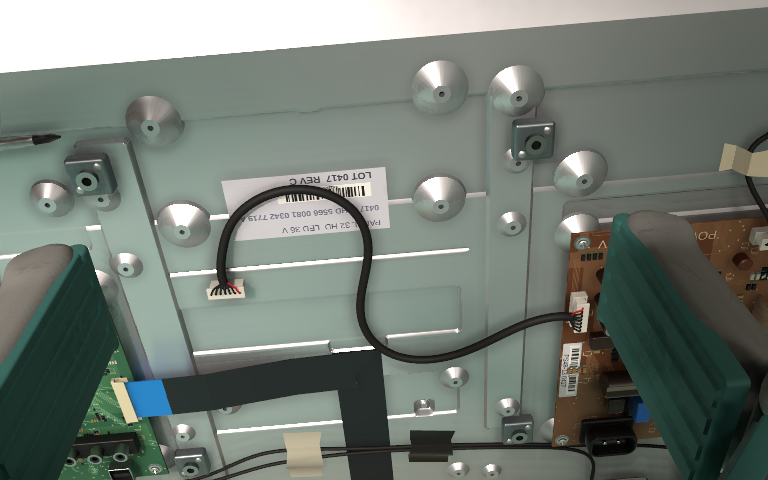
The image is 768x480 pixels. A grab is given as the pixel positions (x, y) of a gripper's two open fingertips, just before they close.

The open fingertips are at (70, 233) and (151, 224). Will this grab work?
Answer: No

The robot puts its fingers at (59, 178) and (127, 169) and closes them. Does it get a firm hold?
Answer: Yes

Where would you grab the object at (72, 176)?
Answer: [[53, 185], [139, 179]]

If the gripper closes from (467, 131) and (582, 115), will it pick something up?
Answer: Yes

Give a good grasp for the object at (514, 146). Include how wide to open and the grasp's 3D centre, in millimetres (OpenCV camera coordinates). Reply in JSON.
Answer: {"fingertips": [[478, 133], [575, 112]], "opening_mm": 47, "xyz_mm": [68, -56, 337]}

